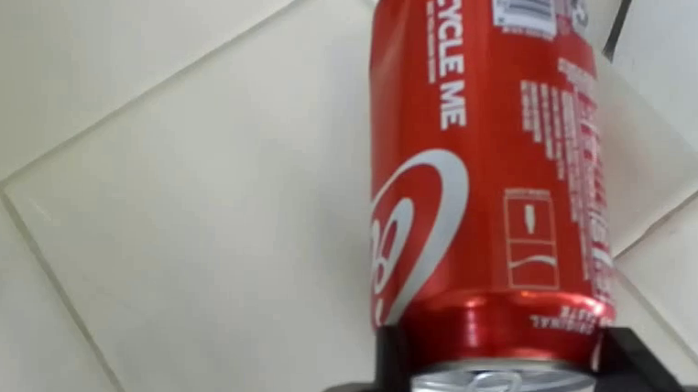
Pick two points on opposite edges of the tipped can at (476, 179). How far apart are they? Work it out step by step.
Real size ≈ 6.0 cm
Endpoints: (371, 180), (601, 179)
Size in the image = √((601 - 371)² + (180 - 179)²) = 230 px
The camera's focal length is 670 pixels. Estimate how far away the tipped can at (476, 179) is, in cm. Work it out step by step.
Distance from the camera = focal length × real size / size in the image = 670 × 6.0 / 230 = 17.5 cm
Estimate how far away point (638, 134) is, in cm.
23.6
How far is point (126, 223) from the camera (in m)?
0.24
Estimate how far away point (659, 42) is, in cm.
36.1
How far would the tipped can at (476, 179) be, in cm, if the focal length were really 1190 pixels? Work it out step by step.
Distance from the camera = focal length × real size / size in the image = 1190 × 6.0 / 230 = 31.0 cm
